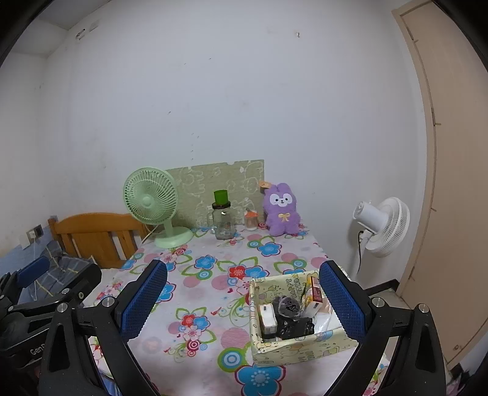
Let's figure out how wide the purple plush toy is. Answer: The true width of the purple plush toy is 0.119 m.
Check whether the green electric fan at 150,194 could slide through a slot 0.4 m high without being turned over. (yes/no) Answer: yes
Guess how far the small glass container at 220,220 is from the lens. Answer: From where the picture was taken, the small glass container at 220,220 is about 0.710 m away.
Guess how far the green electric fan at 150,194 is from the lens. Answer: The picture puts the green electric fan at 150,194 at a depth of 0.582 m.
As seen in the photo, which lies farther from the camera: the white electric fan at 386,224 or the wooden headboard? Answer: Between the white electric fan at 386,224 and the wooden headboard, the object deeper in the scene is the wooden headboard.
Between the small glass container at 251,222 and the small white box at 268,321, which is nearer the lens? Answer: Of the small white box at 268,321 and the small glass container at 251,222, the camera is closer to the small white box.
